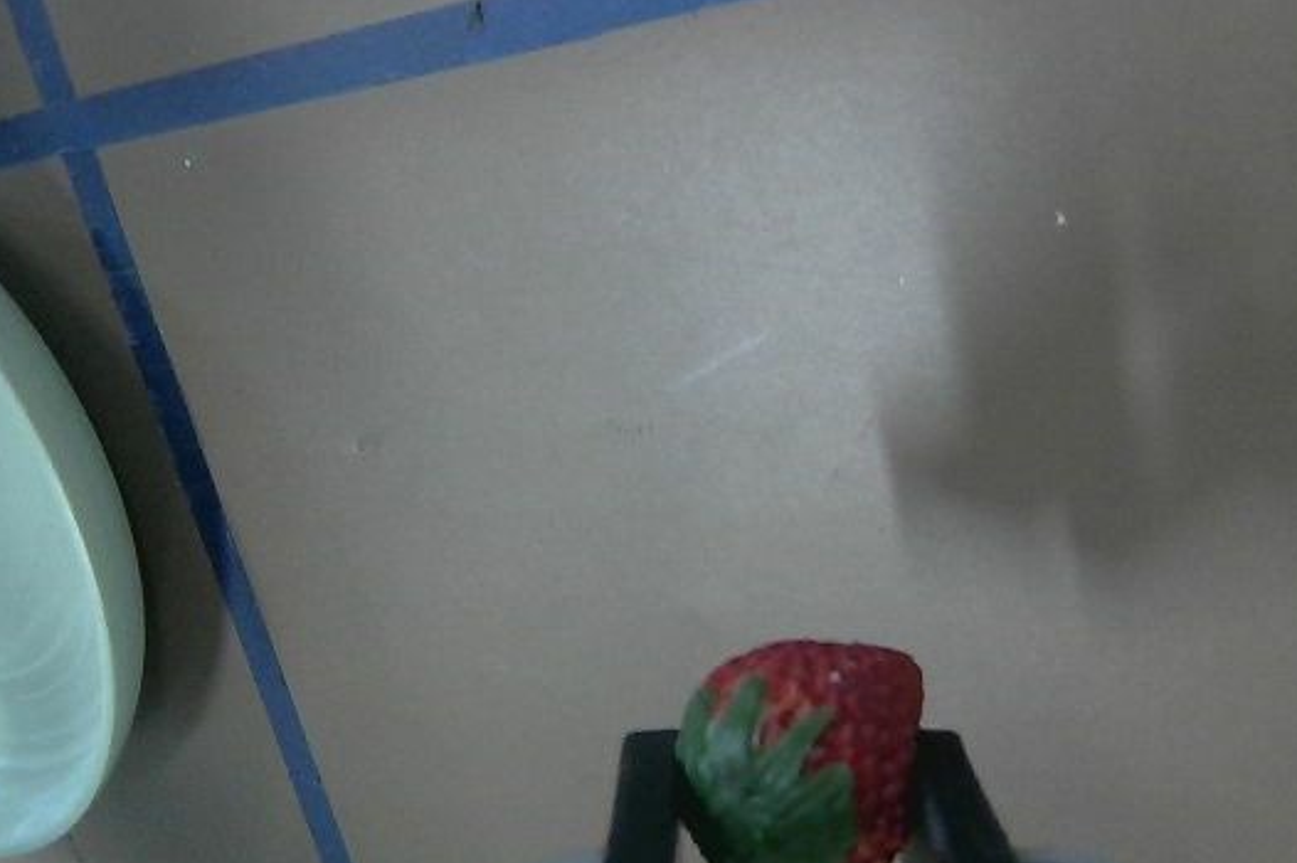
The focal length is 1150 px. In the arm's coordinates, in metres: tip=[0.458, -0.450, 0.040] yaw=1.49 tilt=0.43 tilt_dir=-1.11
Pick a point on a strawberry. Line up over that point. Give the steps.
Strawberry: at (795, 740)
Going straight down, the gripper lands at: (873, 635)
Gap right in the picture ~ 0.006 m (measured in the arm's xy plane; from this camera angle, the point appears left of the landing spot)
Gap up in the picture ~ 0.024 m (measured in the arm's xy plane; from this camera angle, the point appears below the landing spot)
Picture right, in the arm's axes = (cos(yaw), sin(yaw)) = (cos(1.49), sin(1.49)) = (0.081, 0.997)
Picture up, in the arm's axes = (-sin(yaw), cos(yaw)) = (-0.997, 0.081)
Move = gap right * picture right + gap up * picture up = 0.006 * (0.081, 0.997) + 0.024 * (-0.997, 0.081) = (-0.023, 0.008) m
Target = tip + move = (0.458, -0.450) + (-0.023, 0.008) = (0.435, -0.442) m
Length of the move = sqrt((-0.023)**2 + 0.008**2) = 0.024 m
Lined up already (within 0.02 m)? 0.024 >= 0.02, so no
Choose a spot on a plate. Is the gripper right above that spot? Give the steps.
Plate: at (23, 556)
Going straight down, the gripper lands at: (873, 635)
Gap right in the picture ~ -0.206 m
Gap up in the picture ~ -0.013 m (measured in the arm's xy plane; from this camera angle, the point appears above the landing spot)
Picture right, in the arm's axes = (cos(yaw), sin(yaw)) = (cos(1.49), sin(1.49)) = (0.081, 0.997)
Picture up, in the arm's axes = (-sin(yaw), cos(yaw)) = (-0.997, 0.081)
Move = gap right * picture right + gap up * picture up = -0.206 * (0.081, 0.997) + (-0.013) * (-0.997, 0.081) = (-0.004, -0.206) m
Target = tip + move = (0.458, -0.450) + (-0.004, -0.206) = (0.454, -0.656) m
Length of the move = sqrt((-0.004)**2 + (-0.206)**2) = 0.206 m
Lined up (within 0.02 m)? 0.206 >= 0.02, so no
